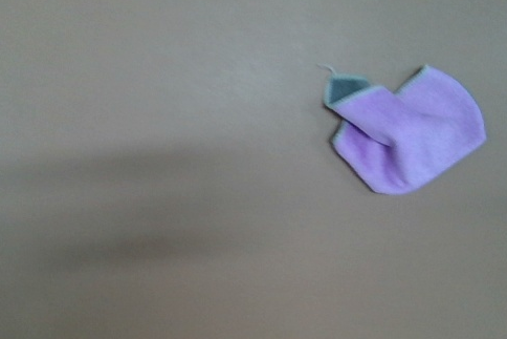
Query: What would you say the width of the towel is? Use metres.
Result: 0.124 m
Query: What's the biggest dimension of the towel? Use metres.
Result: 0.185 m
